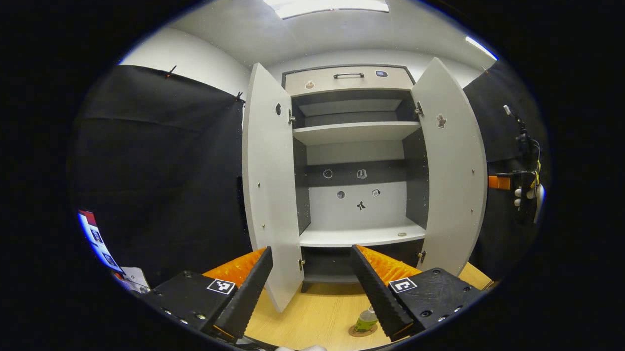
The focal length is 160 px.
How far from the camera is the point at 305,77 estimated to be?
0.517m

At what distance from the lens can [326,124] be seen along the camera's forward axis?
743 mm

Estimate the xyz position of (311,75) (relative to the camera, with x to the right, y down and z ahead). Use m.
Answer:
(-0.002, -0.448, 0.512)

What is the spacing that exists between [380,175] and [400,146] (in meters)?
0.198

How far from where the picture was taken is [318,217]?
75.3 cm

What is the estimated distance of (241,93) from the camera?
3.457 ft

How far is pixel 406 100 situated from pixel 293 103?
463 millimetres

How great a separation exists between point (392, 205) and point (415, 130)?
40.9cm

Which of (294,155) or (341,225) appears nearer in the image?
(294,155)

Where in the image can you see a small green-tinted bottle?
(365, 318)

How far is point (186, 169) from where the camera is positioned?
682 mm

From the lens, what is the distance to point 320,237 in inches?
22.08

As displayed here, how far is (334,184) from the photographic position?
74.1 cm

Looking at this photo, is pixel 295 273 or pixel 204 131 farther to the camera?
pixel 204 131

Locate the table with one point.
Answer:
[317, 315]

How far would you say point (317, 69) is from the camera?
1.670ft

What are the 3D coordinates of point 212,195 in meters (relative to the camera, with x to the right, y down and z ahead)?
(-0.614, 0.137, 0.836)

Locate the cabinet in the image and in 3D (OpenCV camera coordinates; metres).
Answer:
[354, 131], at (0.160, -0.189, 0.568)

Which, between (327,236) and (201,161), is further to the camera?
(201,161)

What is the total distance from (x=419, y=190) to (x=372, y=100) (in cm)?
45.8
